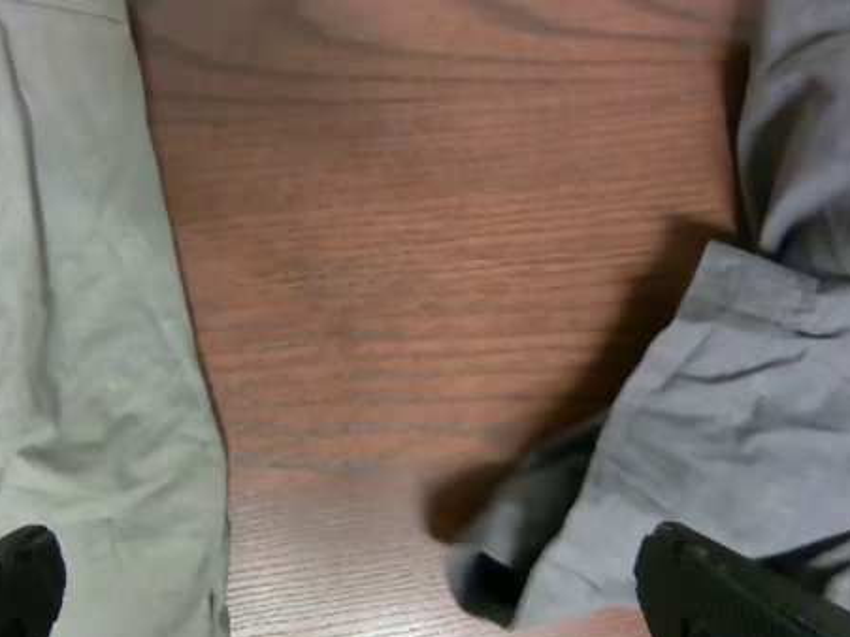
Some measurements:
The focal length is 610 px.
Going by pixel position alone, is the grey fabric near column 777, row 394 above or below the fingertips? above
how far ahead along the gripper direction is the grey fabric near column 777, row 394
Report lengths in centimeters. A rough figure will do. 19 cm
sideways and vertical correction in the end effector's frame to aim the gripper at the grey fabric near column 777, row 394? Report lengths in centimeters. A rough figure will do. right 21 cm, down 8 cm
